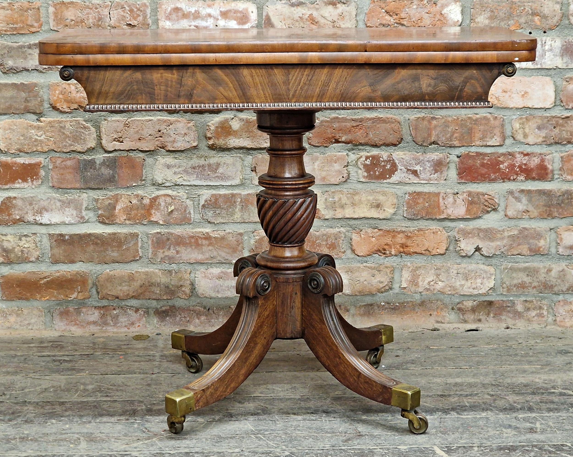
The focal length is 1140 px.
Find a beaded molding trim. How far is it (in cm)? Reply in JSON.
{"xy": [299, 107], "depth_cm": 196.5}
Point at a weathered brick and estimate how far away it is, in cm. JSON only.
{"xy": [400, 242], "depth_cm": 267.1}
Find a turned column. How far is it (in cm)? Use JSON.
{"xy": [286, 212], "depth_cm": 222.0}
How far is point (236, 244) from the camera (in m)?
2.660
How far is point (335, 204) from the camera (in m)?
2.648
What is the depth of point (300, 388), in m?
2.339
